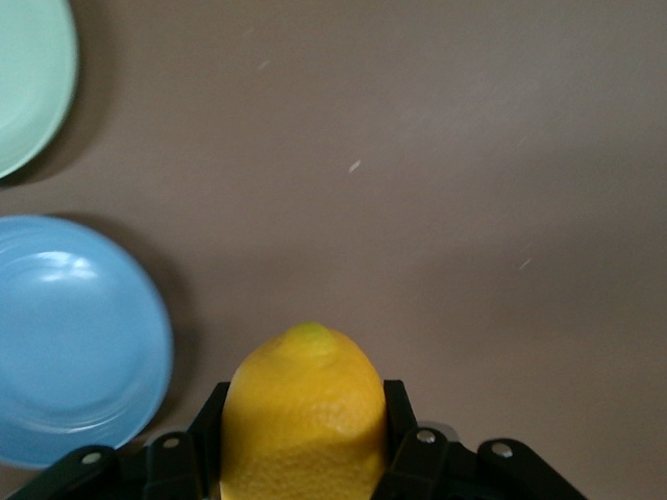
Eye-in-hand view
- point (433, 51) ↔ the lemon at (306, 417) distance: 28.0 cm
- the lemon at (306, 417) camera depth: 11.4 cm
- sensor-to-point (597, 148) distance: 31.1 cm
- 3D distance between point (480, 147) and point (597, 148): 9.2 cm
